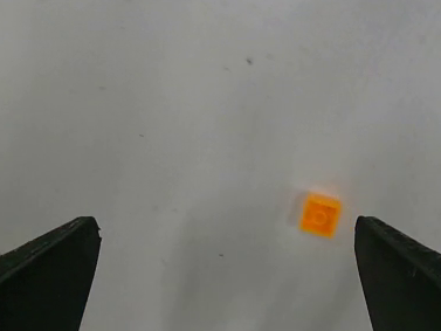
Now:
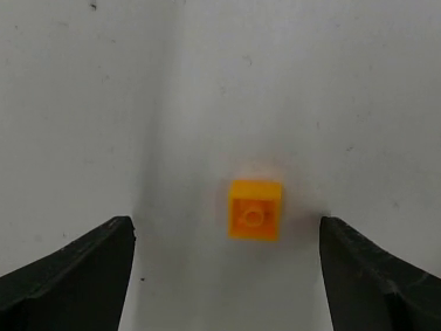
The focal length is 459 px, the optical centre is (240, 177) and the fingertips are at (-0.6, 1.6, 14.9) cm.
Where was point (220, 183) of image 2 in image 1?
[300, 192]
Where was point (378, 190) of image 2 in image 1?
[405, 217]
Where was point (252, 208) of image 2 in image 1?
[320, 211]
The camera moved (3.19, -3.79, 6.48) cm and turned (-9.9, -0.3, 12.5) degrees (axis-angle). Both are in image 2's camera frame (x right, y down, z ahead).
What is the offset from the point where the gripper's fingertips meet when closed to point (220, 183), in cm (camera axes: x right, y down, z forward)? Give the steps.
Match in image 1: (300, 192)
Lens distortion: small
Without the rotation = (300, 192) rotated by (9.9, 0.3, -12.5) degrees = (296, 99)
Shift in y = 99 - 183 = -84 px
Pixels from centre = 99 - 177 = -78 px
Depth = (focal length * move down - pixels from centre * move ahead) / shift = (459 * (-3.79) - (-78) * 6.48) / (-84) = (-1739.61 - (-505.44)) / (-84) = -1234.17 / (-84) = 14.7 cm
Right of the camera = (x - centre x) * depth / focal length = (220 - 240) * 14.7 / 459 = -0.6 cm
Down from the camera = (y - centre y) * depth / focal length = (183 - 177) * 14.7 / 459 = 0.2 cm
From the fingertips = (right, down, depth) - fingertips = (-0.6, 0.2, 14.7) - (-0.6, 1.6, 14.9) = (0.0, -1.4, -0.2) cm
Would closing now pinch that exact spot? maybe
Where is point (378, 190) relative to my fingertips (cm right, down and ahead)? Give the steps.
Match in image 1: (405, 217)
Lens distortion: small
Without the rotation = (405, 217) rotated by (9.9, 0.3, -12.5) degrees = (405, 101)
Shift in y = 101 - 190 = -89 px
Pixels from centre = 101 - 177 = -76 px
Depth = (focal length * move down - pixels from centre * move ahead) / shift = (459 * (-3.79) - (-76) * 6.48) / (-89) = (-1739.61 - (-492.48)) / (-89) = -1247.13 / (-89) = 14.0 cm
Right of the camera = (x - centre x) * depth / focal length = (378 - 240) * 14.0 / 459 = 4.2 cm
Down from the camera = (y - centre y) * depth / focal length = (190 - 177) * 14.0 / 459 = 0.4 cm
From the fingertips = (right, down, depth) - fingertips = (4.2, 0.4, 14.0) - (-0.6, 1.6, 14.9) = (4.8, -1.2, -0.9) cm
Would closing now pinch that exact spot? maybe
